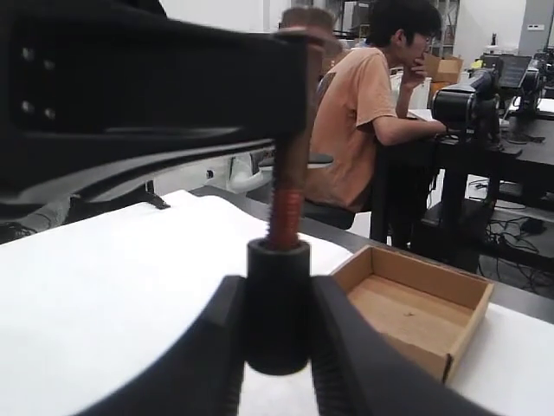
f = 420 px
The spot at (287, 65) is how far from the camera?
Options: 0.06 metres | 0.11 metres
Answer: 0.11 metres
So how far away from us is the spot at (379, 61) in this picture?
Options: 1.47 metres | 3.21 metres
Answer: 1.47 metres
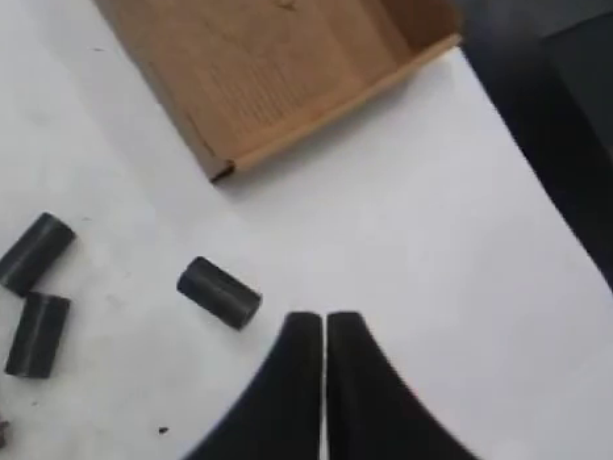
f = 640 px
The single sleeve near (219, 292) is how far from the camera?
Options: 0.14 metres | 0.30 metres
Answer: 0.30 metres
So how far away from us is the spot at (562, 389) in this picture?
Options: 0.38 metres | 0.79 metres
Answer: 0.38 metres
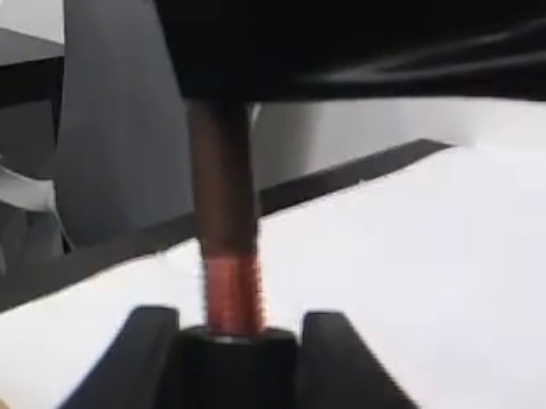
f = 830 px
The spot at (438, 34) is how far from the camera?
Options: 0.11 metres | 0.36 metres | 0.24 metres | 0.16 metres
Answer: 0.11 metres
So how far away from us is the spot at (46, 34) in this picture?
Options: 1.53 metres | 2.81 metres | 0.83 metres | 5.17 metres
Answer: 1.53 metres
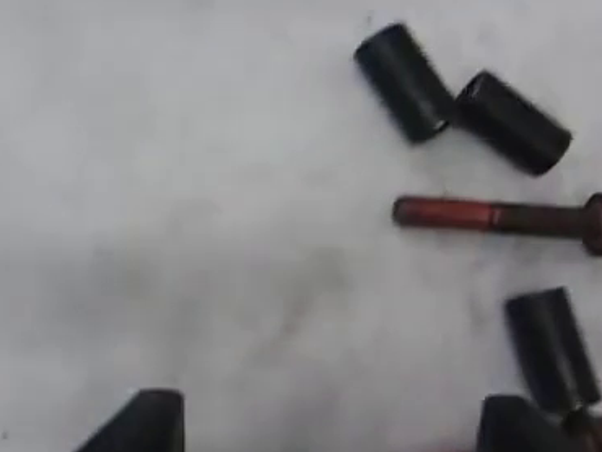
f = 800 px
The bolt near (518, 221) is how far from the camera?
Options: 0.14 metres | 0.24 metres
Answer: 0.24 metres
So how far away from us is the spot at (464, 332) in this picture?
Options: 1.11 metres | 0.23 metres | 0.51 metres | 0.10 metres
Answer: 0.23 metres
